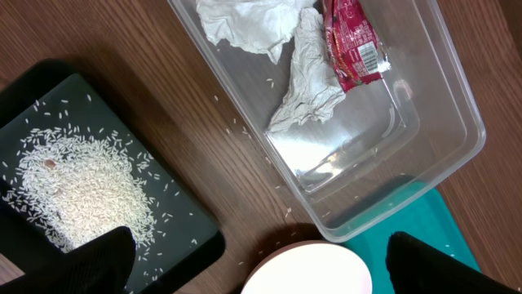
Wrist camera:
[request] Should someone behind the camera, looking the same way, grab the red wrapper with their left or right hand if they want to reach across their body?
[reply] left
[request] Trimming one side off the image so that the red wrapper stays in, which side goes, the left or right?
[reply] left
